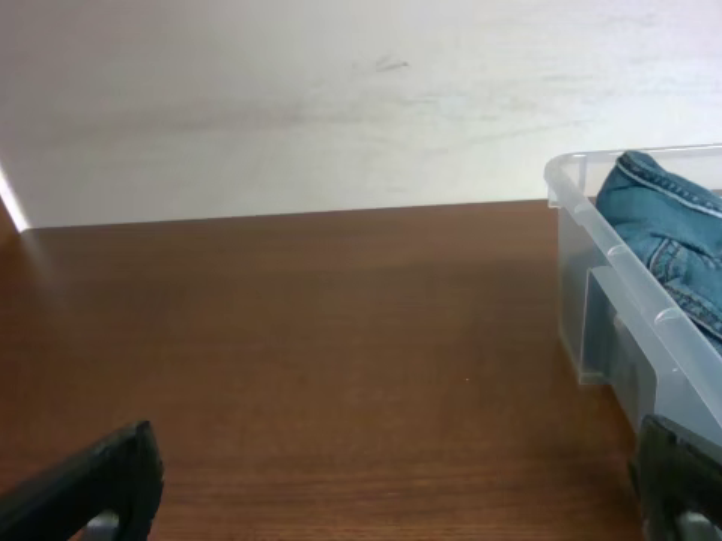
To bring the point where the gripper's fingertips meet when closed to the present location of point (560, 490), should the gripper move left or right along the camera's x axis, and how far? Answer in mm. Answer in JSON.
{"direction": "right", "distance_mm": 104}

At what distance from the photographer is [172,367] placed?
1.322 feet

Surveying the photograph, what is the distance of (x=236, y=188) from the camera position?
25.44 inches

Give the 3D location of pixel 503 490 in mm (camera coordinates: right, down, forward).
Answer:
(80, 124, 267)

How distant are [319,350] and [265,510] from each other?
139 millimetres

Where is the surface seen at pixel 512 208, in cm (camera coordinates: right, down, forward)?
(18.7, -7.7, 59.0)

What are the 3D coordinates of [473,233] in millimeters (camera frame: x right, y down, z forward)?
(127, -41, 542)

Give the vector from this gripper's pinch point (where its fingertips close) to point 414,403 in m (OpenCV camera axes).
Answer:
(0.030, 0.058, 0.239)

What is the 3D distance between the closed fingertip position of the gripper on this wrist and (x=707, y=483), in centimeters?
5.2

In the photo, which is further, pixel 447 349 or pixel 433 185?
pixel 433 185

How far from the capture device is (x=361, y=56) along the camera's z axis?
549 millimetres

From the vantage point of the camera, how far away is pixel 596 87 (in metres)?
0.534

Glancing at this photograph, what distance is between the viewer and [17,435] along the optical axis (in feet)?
1.182

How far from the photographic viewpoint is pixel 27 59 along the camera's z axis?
1.964 ft

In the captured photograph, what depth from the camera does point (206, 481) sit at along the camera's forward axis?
0.990 feet

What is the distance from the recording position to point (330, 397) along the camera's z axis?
349mm

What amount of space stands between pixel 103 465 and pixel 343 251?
465mm

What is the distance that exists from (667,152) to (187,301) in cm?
43.1

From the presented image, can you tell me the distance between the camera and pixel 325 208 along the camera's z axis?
64.5 centimetres

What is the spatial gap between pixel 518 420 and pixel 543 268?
7.88 inches

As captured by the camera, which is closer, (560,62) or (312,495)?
(312,495)

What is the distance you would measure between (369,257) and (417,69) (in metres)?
0.222

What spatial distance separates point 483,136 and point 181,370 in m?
0.415

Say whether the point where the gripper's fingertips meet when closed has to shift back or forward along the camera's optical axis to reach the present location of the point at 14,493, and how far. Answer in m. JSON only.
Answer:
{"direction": "back", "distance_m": 0.025}

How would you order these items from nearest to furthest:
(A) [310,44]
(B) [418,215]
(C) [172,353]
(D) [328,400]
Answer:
1. (D) [328,400]
2. (C) [172,353]
3. (A) [310,44]
4. (B) [418,215]

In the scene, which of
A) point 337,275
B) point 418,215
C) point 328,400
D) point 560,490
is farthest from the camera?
point 418,215

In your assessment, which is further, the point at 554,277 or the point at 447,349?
the point at 554,277
